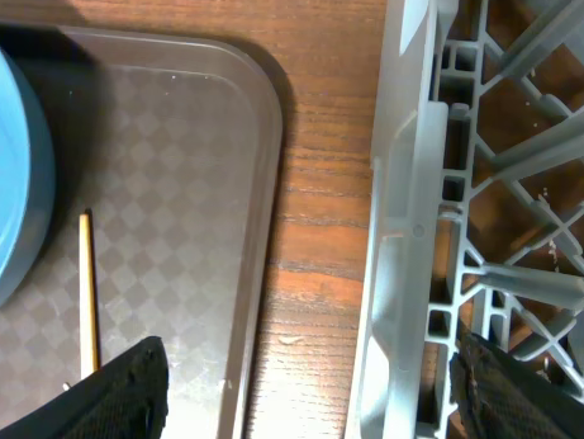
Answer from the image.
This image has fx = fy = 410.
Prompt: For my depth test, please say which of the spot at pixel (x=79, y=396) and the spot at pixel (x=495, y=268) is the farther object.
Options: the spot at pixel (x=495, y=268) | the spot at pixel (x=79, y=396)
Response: the spot at pixel (x=495, y=268)

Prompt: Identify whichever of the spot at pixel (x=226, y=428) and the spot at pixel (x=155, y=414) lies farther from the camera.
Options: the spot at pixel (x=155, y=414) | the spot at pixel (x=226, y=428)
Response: the spot at pixel (x=226, y=428)

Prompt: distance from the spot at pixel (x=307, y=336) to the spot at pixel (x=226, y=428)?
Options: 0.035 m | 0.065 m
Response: 0.065 m

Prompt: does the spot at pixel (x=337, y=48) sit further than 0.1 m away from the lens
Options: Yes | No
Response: Yes

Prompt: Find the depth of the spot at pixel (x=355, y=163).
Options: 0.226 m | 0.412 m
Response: 0.226 m

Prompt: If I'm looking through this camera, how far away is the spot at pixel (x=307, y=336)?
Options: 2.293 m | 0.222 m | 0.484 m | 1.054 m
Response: 0.222 m

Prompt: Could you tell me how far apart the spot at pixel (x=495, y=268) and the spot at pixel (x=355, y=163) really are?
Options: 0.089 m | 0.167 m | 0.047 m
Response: 0.089 m

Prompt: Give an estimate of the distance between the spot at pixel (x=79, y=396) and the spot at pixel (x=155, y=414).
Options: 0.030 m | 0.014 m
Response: 0.030 m

